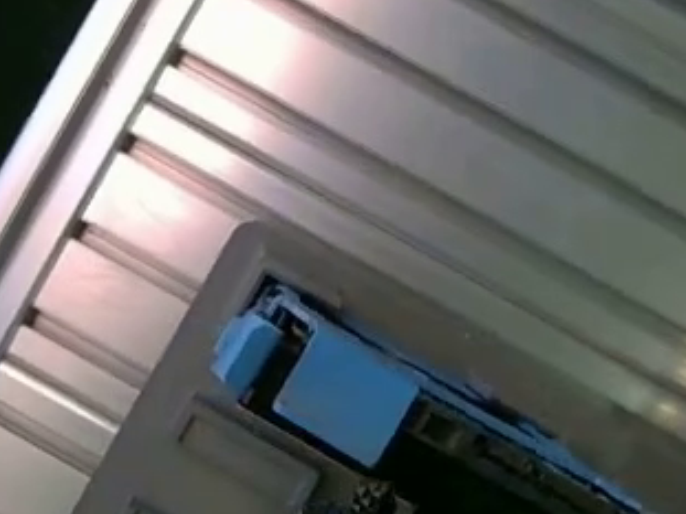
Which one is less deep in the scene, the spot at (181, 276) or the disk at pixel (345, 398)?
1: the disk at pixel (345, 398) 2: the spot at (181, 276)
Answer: 1
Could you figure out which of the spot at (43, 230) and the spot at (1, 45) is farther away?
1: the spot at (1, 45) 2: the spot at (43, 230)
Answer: 1
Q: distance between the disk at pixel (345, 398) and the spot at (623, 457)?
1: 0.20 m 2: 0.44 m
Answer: 1
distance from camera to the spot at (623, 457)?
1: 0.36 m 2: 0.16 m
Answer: 1
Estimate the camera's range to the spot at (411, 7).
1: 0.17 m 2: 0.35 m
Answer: 2
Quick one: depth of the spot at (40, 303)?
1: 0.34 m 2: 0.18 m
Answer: 1
